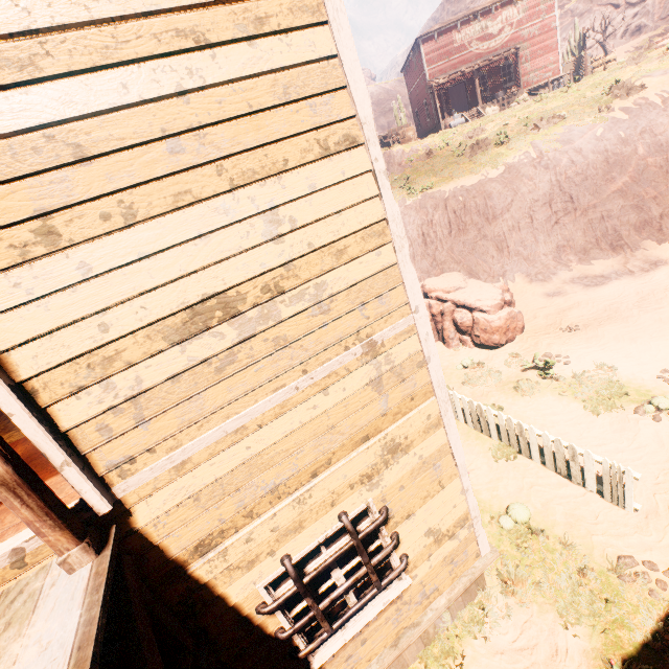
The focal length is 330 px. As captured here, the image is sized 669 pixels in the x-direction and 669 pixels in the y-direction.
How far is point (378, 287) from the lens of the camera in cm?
321

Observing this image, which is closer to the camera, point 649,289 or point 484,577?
point 484,577

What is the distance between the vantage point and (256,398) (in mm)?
2895

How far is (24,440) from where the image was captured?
4.39 meters

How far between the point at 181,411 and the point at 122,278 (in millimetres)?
1076

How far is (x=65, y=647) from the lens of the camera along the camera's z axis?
1.75 metres

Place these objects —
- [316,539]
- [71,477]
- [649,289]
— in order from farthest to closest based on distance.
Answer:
1. [649,289]
2. [316,539]
3. [71,477]

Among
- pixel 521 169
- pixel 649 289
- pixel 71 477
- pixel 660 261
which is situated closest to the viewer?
pixel 71 477

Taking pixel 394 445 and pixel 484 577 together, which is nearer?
pixel 394 445

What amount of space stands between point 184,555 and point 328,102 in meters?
3.97

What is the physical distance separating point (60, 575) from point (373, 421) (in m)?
2.68

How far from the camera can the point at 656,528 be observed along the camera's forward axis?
5379 millimetres

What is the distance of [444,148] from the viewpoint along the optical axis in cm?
2183

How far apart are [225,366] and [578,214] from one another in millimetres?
17213

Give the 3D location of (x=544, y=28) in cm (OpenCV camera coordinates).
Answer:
(1598, -2331, 2550)

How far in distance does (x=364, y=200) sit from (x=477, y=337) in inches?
382

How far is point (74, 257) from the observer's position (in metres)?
2.15

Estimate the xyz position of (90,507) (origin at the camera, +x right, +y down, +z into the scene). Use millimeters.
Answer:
(-1806, 1280, 2475)

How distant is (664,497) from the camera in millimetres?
5711

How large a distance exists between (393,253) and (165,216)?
1.95 meters

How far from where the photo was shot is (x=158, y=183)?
227 centimetres

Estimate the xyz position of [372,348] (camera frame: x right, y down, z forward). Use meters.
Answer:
(0.38, 0.14, 3.33)

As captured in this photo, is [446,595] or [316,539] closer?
[316,539]
